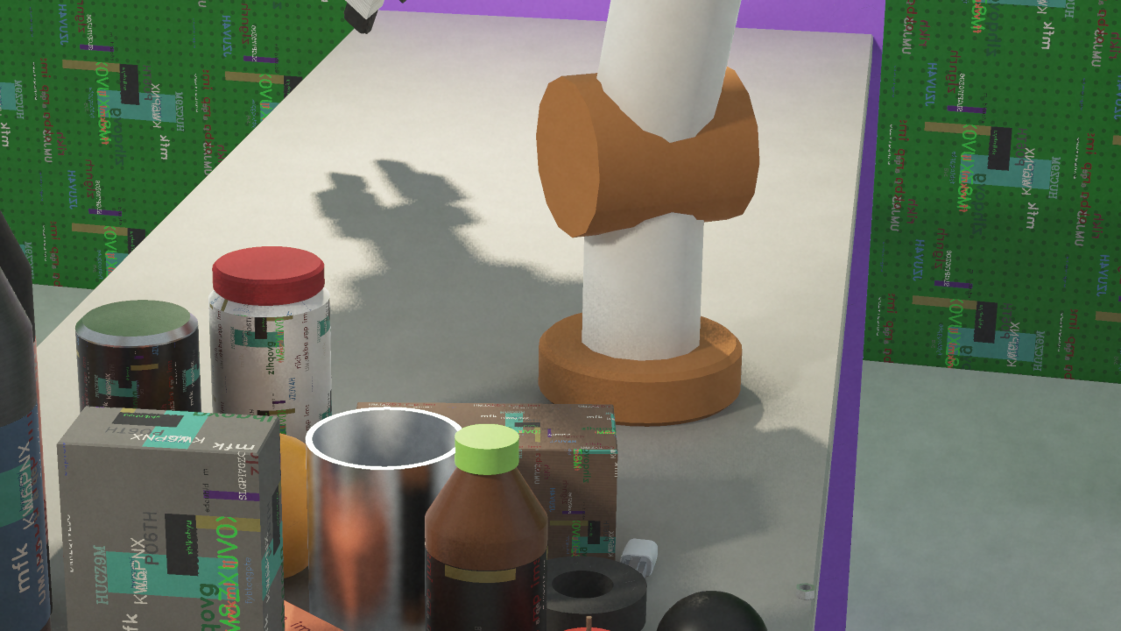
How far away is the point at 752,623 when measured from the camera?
1.138m

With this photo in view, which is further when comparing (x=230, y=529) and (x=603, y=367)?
(x=603, y=367)

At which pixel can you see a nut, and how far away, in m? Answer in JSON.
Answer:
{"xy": [805, 592], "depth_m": 1.266}

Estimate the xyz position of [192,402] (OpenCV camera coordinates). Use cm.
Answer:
(-20.1, 4.7, 130.8)

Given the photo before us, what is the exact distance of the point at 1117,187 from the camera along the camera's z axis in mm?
3599

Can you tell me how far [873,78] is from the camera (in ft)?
8.222

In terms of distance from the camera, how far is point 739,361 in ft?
4.984

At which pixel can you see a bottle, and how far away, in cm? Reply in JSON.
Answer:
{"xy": [486, 541], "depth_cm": 110.8}

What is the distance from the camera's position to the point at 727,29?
55.61 inches

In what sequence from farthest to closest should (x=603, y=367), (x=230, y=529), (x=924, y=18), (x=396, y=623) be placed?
(x=924, y=18) > (x=603, y=367) > (x=396, y=623) > (x=230, y=529)

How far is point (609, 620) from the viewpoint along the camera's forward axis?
121.3 centimetres

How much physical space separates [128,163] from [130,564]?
2.982 meters

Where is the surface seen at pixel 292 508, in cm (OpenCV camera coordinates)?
(-13.9, 10.0, 124.1)

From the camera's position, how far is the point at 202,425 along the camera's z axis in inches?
40.51

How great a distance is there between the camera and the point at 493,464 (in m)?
1.110

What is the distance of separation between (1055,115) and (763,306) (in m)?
1.996

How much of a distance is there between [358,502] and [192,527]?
16.7cm

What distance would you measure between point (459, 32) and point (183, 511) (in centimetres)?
150.2

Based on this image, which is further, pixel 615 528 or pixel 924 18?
pixel 924 18
